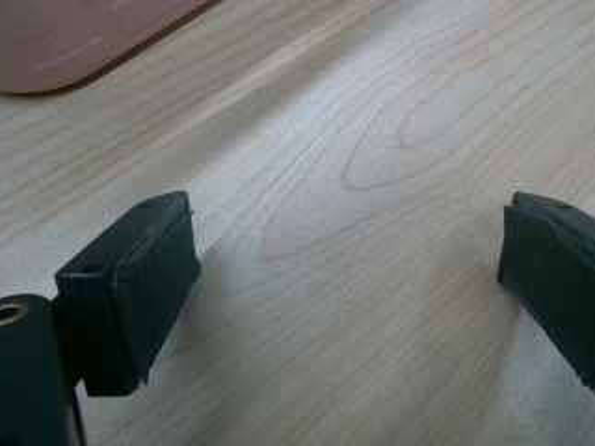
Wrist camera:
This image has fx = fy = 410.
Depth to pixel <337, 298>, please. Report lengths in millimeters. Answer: 99 mm
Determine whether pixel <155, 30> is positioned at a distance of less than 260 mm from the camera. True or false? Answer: True
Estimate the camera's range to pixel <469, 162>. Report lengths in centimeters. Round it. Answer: 11 cm
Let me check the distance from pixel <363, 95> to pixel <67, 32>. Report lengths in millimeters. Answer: 85 mm
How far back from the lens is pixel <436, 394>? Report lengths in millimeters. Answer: 88 mm
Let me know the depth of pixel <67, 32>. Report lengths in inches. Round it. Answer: 4 in
